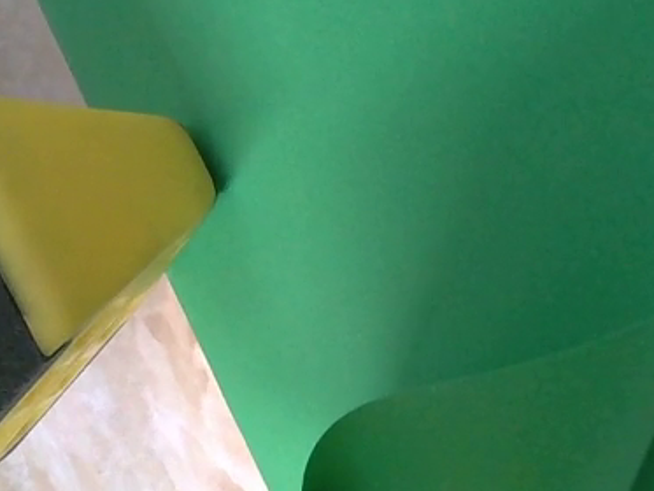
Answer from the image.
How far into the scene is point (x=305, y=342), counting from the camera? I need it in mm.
Roughly 108 mm.
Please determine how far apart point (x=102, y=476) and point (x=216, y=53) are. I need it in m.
Roughly 0.135 m.
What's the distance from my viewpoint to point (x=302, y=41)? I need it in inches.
Roughly 3.6 in.
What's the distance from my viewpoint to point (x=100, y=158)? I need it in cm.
Roughly 9.3 cm.
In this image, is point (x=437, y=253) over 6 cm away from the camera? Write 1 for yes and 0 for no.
1
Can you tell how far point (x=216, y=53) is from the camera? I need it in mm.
Roughly 104 mm.
